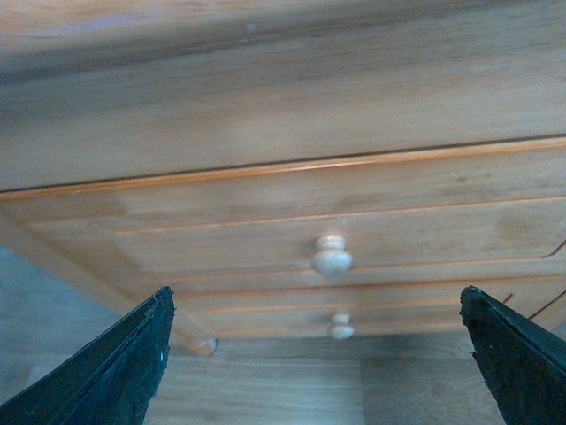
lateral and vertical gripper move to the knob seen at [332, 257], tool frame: 0.8 inches right, then 2.1 inches down
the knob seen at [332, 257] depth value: 8.0 inches
